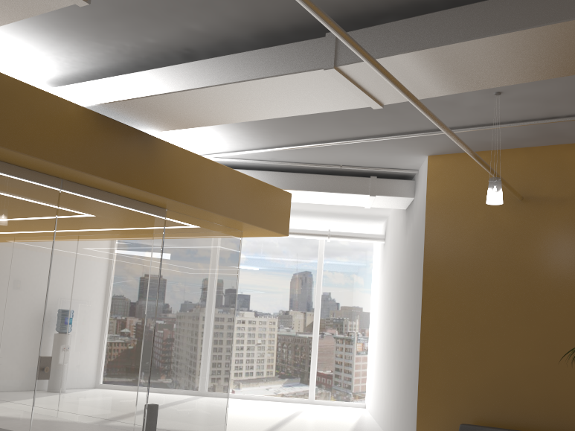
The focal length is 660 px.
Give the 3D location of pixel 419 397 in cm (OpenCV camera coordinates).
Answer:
(185, 256, 914)

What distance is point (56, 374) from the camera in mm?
7258

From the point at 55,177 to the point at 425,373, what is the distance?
5.52m

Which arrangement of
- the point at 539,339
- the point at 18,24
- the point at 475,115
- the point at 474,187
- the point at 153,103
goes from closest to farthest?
1. the point at 18,24
2. the point at 153,103
3. the point at 475,115
4. the point at 539,339
5. the point at 474,187

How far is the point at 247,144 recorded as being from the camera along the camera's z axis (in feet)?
32.4

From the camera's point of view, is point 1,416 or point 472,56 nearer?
point 472,56

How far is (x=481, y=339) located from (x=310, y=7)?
607 centimetres

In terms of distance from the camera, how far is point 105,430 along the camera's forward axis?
25.6 feet

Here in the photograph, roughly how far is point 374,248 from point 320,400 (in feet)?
13.9

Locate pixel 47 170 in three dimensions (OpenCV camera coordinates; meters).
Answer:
(-2.56, -0.47, 7.09)

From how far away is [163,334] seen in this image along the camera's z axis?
870 centimetres

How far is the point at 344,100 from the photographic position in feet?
21.1

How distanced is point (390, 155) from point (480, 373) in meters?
3.39

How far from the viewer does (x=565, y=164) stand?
871 cm

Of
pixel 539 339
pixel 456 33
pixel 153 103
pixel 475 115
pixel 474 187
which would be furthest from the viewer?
pixel 474 187

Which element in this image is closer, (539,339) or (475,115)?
(475,115)

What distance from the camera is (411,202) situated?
11.1m

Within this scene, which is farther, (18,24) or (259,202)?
(259,202)

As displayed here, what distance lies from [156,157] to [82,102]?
110 centimetres

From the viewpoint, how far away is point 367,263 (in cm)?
1759

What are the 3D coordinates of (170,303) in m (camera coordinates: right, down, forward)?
(-1.57, 1.18, 8.85)

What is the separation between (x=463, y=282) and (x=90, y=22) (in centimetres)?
583

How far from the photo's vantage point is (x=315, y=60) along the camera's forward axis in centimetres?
577
